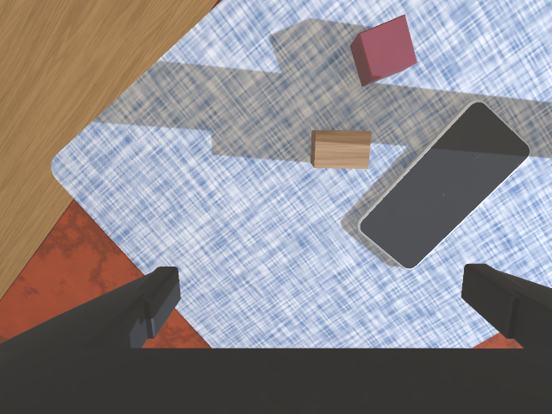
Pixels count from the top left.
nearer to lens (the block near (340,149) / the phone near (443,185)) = The block
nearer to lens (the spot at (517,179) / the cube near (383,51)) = The cube near (383,51)
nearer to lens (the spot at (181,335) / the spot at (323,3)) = The spot at (323,3)
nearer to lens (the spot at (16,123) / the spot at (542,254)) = The spot at (542,254)
